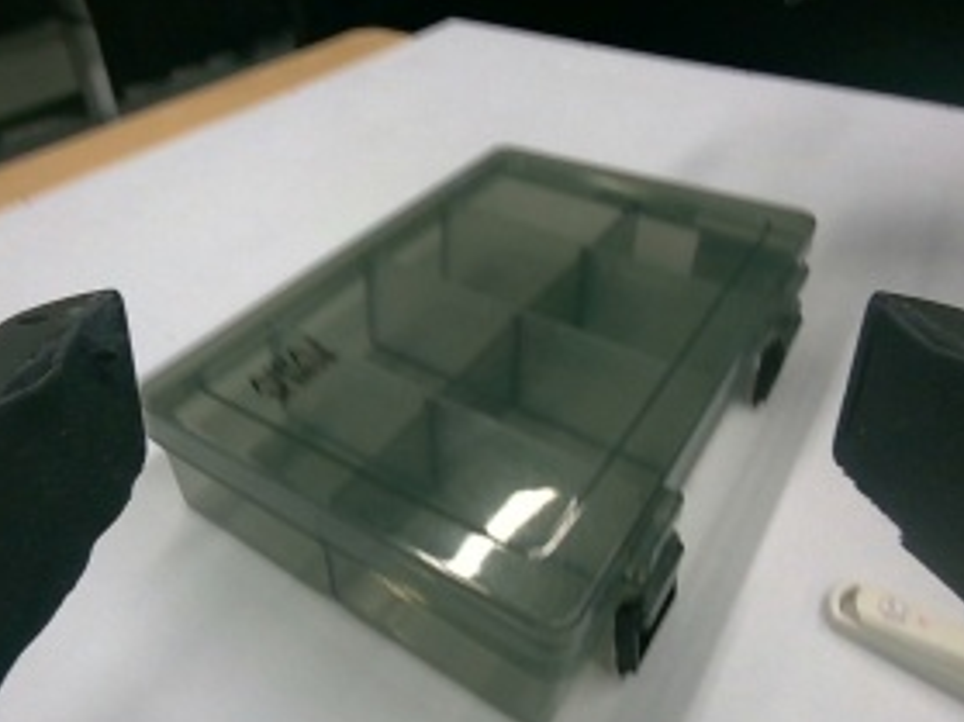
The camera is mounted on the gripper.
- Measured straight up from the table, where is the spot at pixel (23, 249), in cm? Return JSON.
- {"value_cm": 0.0}
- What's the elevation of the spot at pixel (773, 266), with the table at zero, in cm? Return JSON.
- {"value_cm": 5.1}
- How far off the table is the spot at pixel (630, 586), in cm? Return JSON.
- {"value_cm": 3.2}
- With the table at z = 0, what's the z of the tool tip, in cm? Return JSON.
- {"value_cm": 10.4}
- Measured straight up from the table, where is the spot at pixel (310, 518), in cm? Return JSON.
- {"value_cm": 3.9}
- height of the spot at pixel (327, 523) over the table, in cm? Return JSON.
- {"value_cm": 4.1}
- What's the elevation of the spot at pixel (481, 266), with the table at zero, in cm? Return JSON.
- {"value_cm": 2.1}
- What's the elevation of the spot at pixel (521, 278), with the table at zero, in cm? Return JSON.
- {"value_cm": 2.2}
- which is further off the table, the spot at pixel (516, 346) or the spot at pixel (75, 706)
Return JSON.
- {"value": "spot at pixel (516, 346)"}
